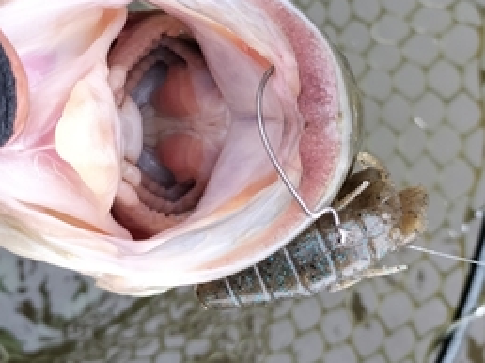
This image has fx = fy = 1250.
the fishing lure depth:
12 in.
the hook wire camera depth:
11 in.
